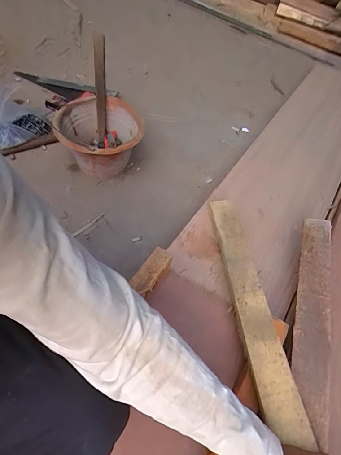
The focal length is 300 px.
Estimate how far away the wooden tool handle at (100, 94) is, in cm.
91.2
